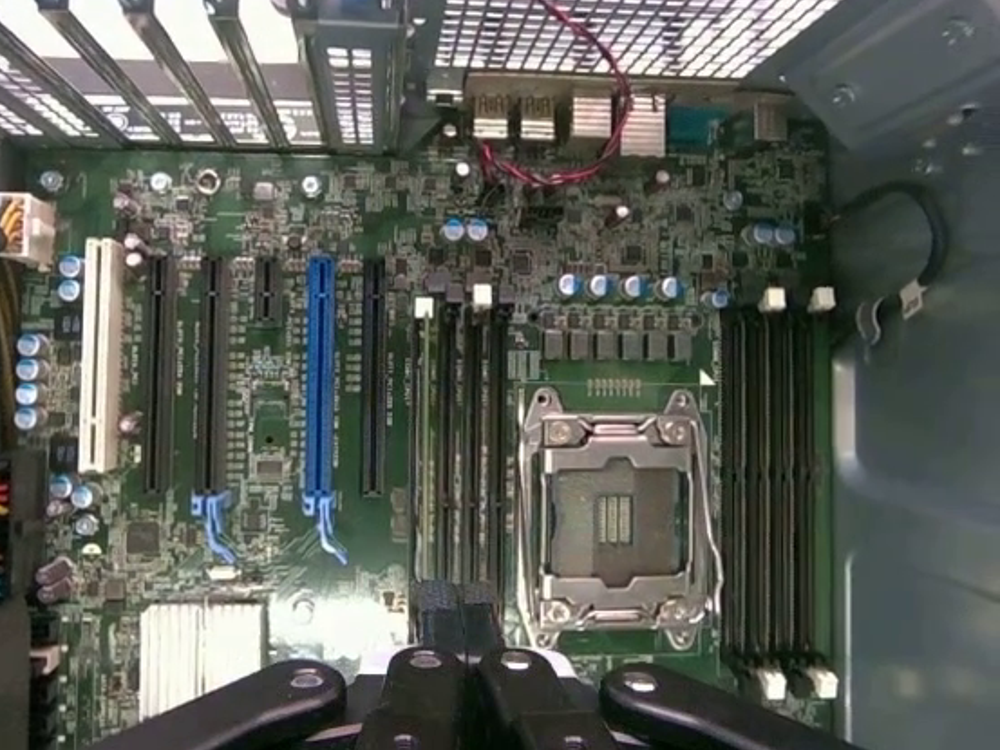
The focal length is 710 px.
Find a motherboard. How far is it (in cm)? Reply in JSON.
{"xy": [331, 384], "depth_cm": 27.9}
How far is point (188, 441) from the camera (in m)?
0.28
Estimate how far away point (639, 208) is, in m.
0.29
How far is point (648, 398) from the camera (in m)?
0.29
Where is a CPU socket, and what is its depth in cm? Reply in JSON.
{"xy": [615, 546], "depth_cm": 28.1}
